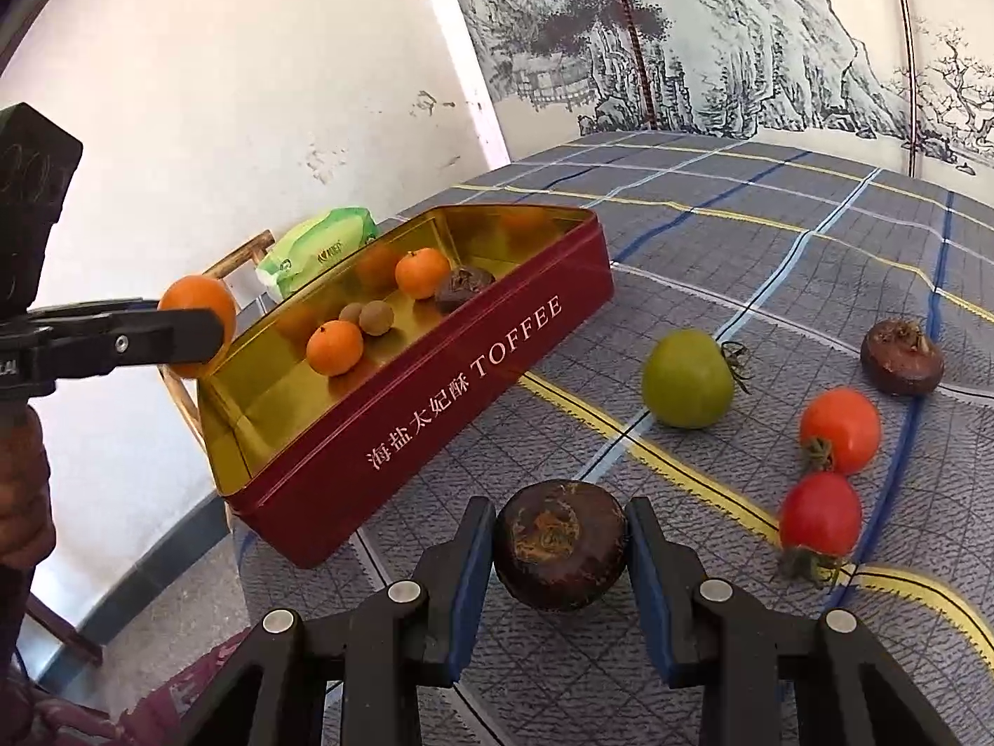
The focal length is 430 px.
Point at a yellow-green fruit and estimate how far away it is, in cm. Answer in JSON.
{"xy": [687, 380], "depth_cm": 14.9}
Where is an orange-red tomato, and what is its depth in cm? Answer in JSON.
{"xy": [840, 427], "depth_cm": 12.2}
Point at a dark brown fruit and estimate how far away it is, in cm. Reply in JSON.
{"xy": [559, 554], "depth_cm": 10.2}
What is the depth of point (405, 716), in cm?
5.0
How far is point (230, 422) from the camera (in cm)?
24.2
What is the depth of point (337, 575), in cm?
15.1
